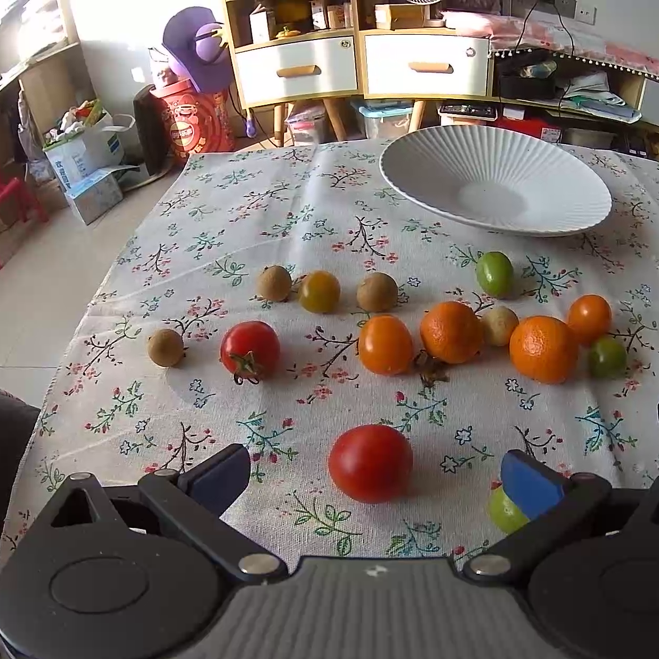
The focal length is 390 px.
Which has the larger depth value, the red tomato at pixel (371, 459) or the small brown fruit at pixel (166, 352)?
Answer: the small brown fruit
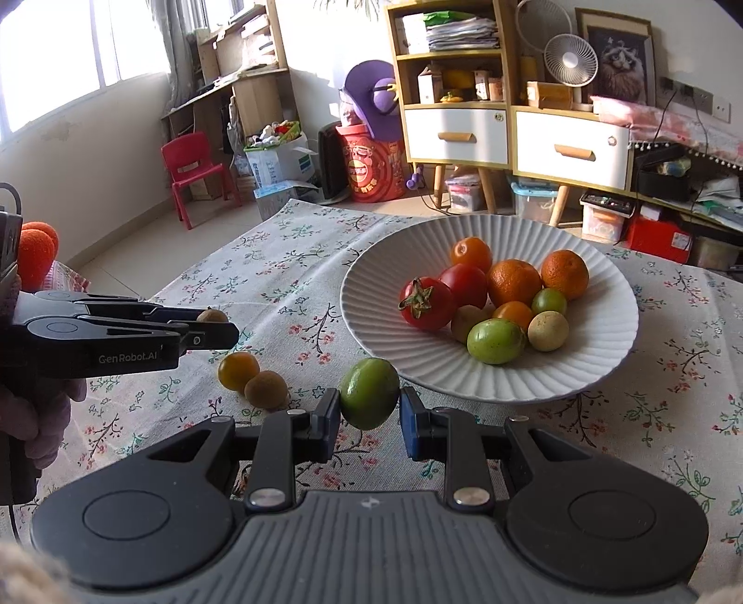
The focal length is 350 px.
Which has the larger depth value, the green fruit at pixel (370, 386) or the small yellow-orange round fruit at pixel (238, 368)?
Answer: the small yellow-orange round fruit
